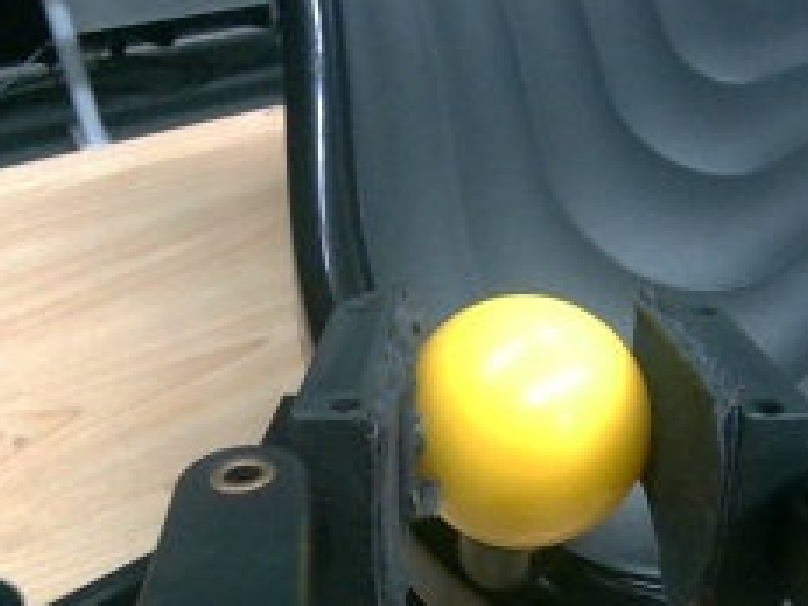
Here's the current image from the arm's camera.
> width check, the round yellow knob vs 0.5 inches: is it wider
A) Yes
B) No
A
